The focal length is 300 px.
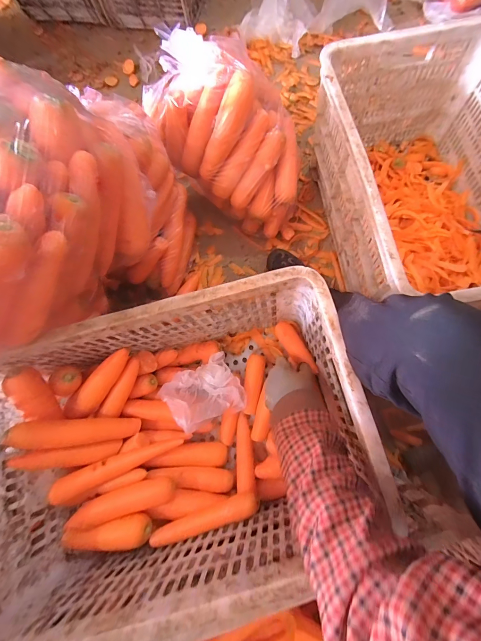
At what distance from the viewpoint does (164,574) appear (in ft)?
1.391

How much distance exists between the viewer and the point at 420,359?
24.3 cm

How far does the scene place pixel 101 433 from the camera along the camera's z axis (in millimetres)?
536

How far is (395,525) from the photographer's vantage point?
0.329 meters

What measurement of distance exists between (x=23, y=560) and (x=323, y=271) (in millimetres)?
713

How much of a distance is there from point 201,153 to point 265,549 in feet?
2.206

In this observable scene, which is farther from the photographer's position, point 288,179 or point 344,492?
point 288,179

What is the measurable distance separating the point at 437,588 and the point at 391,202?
0.705 m

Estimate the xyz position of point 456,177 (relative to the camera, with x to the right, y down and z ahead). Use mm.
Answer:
(537, -357, 676)

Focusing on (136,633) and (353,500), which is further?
(136,633)

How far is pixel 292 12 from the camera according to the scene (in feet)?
2.677

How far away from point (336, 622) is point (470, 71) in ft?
3.075

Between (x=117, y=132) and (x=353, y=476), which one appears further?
(x=117, y=132)

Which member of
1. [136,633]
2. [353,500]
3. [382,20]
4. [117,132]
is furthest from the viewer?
[382,20]

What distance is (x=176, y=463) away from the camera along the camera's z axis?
0.576 metres

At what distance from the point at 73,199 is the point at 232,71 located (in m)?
0.387

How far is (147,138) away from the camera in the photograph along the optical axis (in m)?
0.489

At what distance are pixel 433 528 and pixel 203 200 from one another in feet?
2.461

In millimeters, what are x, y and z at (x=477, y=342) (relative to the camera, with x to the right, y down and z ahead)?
(196, 17, 233)

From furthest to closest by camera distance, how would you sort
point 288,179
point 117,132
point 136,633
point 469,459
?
1. point 288,179
2. point 117,132
3. point 136,633
4. point 469,459

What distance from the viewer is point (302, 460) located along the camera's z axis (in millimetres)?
337

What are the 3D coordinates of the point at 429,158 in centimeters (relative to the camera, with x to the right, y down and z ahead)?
(49.2, -42.1, 71.0)

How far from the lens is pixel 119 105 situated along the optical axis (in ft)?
1.601
